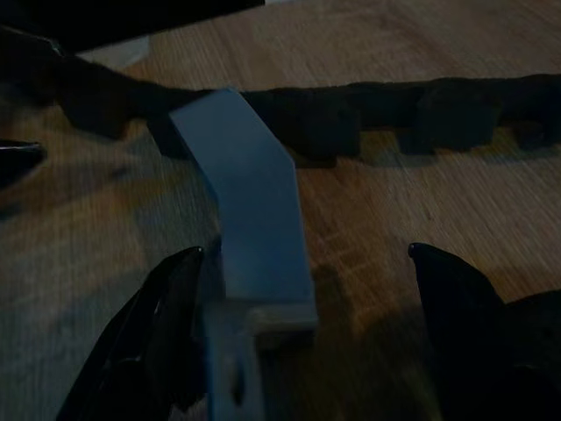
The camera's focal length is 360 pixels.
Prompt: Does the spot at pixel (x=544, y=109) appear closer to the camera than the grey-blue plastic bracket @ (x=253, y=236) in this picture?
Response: No

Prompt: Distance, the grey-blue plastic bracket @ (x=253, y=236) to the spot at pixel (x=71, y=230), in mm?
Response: About 101 millimetres

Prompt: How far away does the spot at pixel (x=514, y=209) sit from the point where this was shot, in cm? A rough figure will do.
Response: About 15 centimetres

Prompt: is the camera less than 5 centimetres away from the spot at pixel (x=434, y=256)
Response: No

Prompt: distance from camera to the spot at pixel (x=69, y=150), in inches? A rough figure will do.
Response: About 7 inches

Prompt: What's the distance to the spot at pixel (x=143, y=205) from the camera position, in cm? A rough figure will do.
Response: About 17 centimetres

